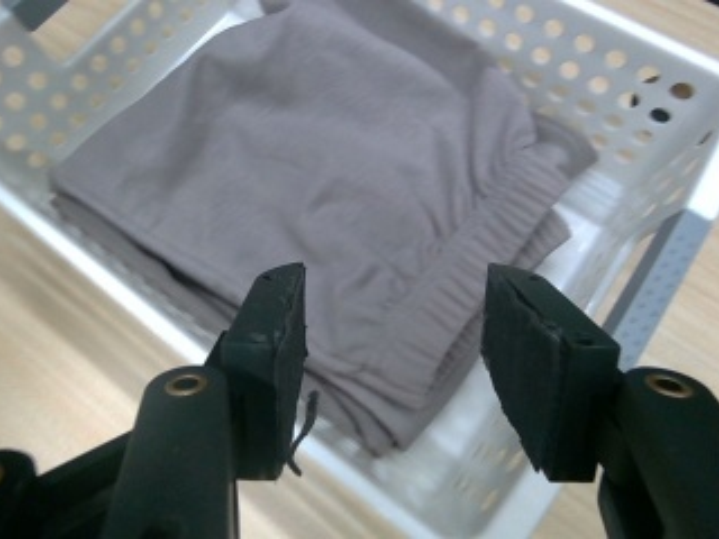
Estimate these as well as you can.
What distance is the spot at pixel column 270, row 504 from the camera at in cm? 22.4 centimeters.
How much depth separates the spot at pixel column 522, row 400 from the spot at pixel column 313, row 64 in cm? 16.9 centimeters.
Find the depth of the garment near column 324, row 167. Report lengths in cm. About 24.7 centimeters from the camera.
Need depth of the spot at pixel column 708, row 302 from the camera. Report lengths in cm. It's about 24.7 centimeters away.
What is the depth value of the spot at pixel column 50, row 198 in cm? Estimated at 24.6 centimeters.
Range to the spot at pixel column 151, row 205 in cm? I'd estimate 23.6 centimeters.
